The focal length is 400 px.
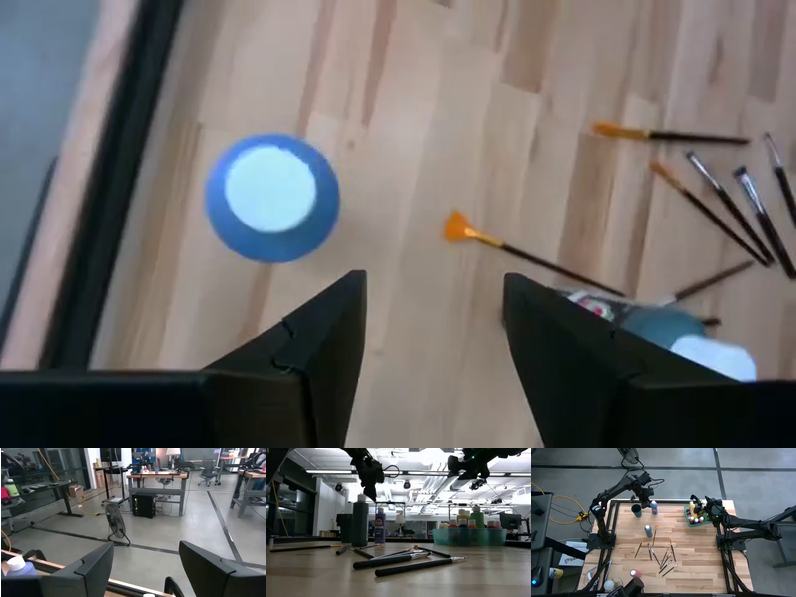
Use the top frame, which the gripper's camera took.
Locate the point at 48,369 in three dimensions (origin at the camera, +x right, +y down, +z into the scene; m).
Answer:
(-0.206, 0.083, 0.233)

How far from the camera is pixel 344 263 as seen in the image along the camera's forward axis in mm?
291

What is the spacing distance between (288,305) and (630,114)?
1.106ft

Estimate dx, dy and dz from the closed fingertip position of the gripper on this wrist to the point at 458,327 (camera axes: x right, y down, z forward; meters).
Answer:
(0.035, 0.059, 0.204)

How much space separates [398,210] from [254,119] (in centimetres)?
12.0

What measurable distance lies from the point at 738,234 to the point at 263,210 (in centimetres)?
46.3

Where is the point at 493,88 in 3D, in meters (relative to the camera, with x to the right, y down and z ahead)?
(0.075, -0.112, 0.326)

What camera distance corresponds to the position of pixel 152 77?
252 mm

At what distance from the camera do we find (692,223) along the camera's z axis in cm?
37.8

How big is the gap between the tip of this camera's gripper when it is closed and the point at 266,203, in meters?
0.059

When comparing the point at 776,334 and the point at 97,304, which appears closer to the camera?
the point at 97,304

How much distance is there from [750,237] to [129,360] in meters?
0.544

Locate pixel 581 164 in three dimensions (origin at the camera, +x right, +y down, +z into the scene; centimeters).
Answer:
(15.6, -5.5, 34.7)

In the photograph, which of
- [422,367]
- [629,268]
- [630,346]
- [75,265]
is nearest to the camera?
[630,346]

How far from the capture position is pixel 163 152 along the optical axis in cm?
26.1

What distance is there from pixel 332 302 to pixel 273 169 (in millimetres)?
57

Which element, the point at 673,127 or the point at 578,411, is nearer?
the point at 578,411

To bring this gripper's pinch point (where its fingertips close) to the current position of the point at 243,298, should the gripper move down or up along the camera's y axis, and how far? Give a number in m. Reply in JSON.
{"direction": "down", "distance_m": 0.029}

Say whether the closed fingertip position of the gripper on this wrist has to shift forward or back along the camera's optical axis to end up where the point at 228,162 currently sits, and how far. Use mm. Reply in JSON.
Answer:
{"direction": "forward", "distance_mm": 26}

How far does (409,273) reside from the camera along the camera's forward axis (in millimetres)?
304

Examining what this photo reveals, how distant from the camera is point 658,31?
0.373 metres

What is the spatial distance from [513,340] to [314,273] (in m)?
0.207

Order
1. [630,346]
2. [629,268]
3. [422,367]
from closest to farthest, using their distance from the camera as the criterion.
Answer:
[630,346], [422,367], [629,268]

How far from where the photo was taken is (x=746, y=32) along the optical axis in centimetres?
40.2

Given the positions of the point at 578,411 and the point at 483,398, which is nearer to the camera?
the point at 578,411

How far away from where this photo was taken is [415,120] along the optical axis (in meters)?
0.308

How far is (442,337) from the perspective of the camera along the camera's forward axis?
31.0 cm
